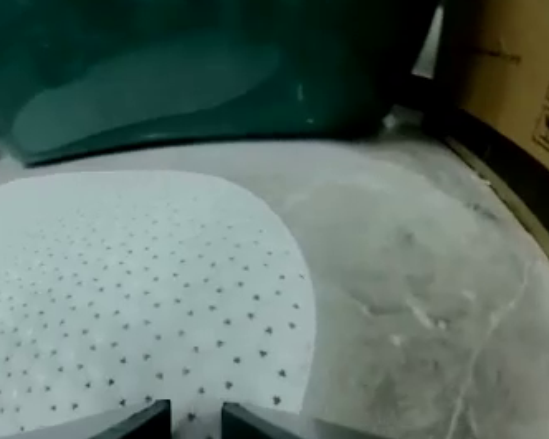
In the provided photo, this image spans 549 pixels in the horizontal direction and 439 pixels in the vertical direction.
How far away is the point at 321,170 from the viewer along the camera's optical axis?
317 millimetres

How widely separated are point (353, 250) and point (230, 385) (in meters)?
0.14

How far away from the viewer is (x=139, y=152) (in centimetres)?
37.9

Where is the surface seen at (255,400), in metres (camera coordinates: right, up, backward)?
(-0.004, -0.087, -0.103)

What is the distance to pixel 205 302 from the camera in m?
0.14

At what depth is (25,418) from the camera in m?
0.06

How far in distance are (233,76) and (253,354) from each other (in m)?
0.34

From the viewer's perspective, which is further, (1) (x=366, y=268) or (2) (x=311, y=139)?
(2) (x=311, y=139)

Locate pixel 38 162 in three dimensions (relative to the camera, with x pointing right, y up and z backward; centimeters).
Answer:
(-49.2, 16.2, -40.5)

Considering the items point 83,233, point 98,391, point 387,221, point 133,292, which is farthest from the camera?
point 387,221

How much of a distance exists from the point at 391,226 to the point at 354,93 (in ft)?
0.75

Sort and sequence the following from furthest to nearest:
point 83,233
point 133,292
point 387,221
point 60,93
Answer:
point 60,93, point 387,221, point 83,233, point 133,292

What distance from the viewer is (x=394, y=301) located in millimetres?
162

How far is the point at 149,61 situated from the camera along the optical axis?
0.30 m

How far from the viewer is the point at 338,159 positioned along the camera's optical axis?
0.35 meters

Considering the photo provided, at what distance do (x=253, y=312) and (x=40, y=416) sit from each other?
13.8 centimetres

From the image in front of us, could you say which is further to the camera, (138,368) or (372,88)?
(372,88)

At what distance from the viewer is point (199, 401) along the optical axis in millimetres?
95

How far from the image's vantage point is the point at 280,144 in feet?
1.27

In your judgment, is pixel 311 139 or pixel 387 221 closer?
pixel 387 221

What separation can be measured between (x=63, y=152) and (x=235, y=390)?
0.50 metres

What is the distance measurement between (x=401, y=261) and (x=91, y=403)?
0.23m

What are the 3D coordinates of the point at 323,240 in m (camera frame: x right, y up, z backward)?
(0.039, -0.016, -0.208)
